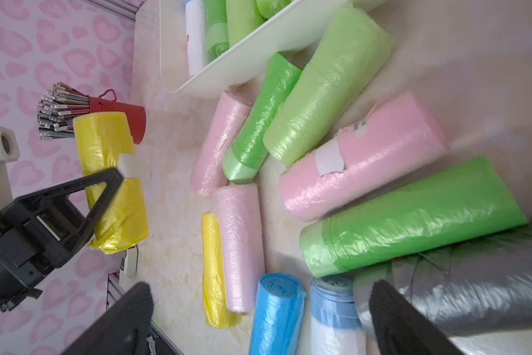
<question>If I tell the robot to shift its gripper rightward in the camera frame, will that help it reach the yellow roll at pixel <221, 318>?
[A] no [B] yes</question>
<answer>A</answer>
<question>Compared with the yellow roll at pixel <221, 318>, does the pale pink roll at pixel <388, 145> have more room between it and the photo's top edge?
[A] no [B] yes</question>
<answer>A</answer>
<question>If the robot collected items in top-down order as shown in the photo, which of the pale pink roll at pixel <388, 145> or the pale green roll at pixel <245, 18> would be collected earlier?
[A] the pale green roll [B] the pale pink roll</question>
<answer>A</answer>
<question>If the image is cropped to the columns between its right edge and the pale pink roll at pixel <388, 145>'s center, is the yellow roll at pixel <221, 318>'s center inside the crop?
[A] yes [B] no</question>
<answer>B</answer>
